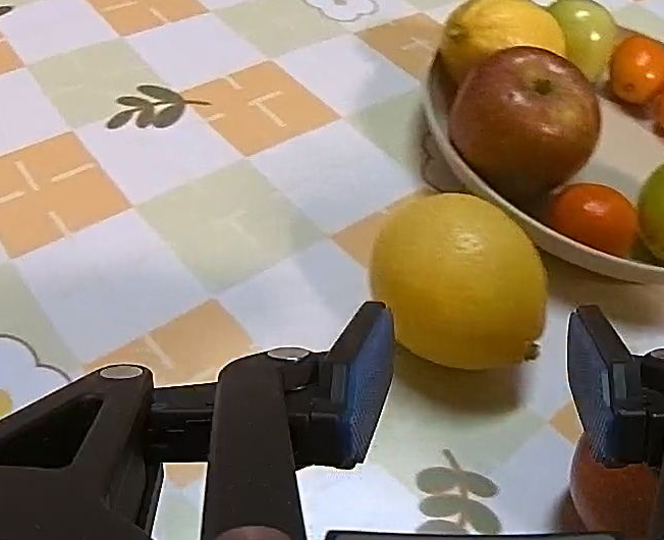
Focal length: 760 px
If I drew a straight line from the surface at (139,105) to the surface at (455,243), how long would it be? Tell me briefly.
The actual distance between the surface at (139,105) and the surface at (455,243) is close to 18cm.
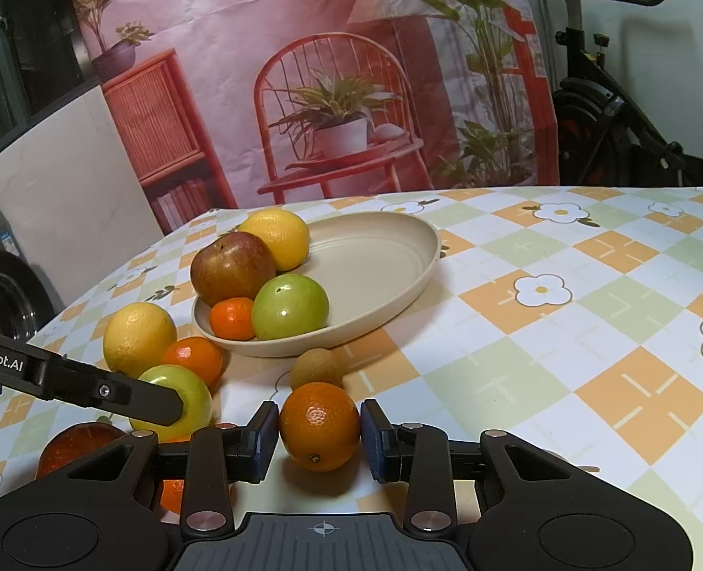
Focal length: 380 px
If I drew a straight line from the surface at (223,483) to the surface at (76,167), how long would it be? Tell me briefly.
The actual distance between the surface at (223,483) and the surface at (76,167) is close to 138cm.
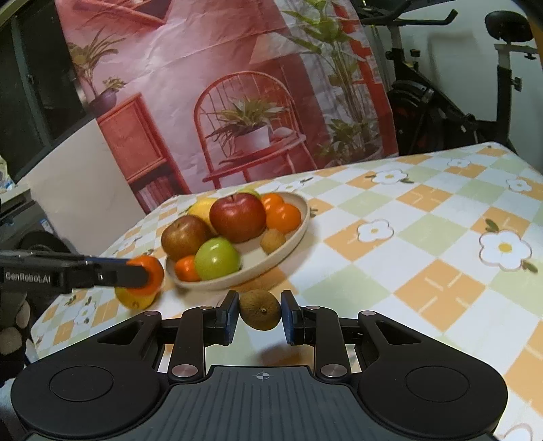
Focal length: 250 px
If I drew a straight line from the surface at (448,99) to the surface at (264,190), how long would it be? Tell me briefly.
The actual distance between the surface at (448,99) and the surface at (264,190) is close to 100cm.
